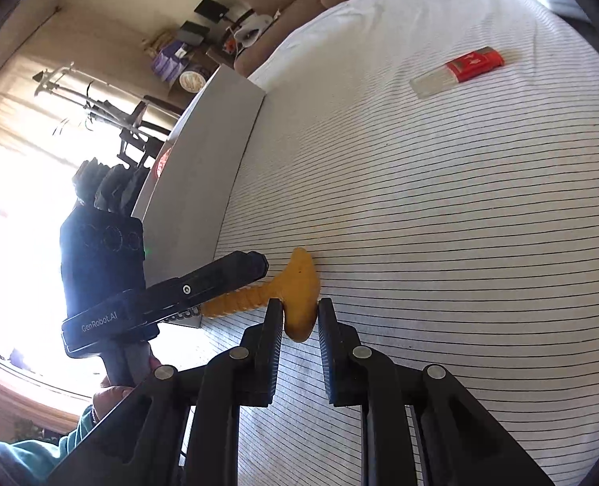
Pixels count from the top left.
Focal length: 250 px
Query: Check whether the distance from the camera to the grey panel at [197, 178] exceeds 210mm.
[A] Yes
[B] No
Result: A
Query: What's the camera depth reading for the spot at [464, 203]?
[A] 53mm
[B] 102mm
Result: B
Query: Estimate, in the real 3D scene, the distance from the amber handle at [300, 293] to the spot at [170, 61].
[A] 2163mm
[B] 3921mm
Result: A
Query: How far is the spot at [473, 197] from where the picture was taken?
[A] 453mm
[B] 212mm
[C] 99mm
[D] 46mm
Result: C
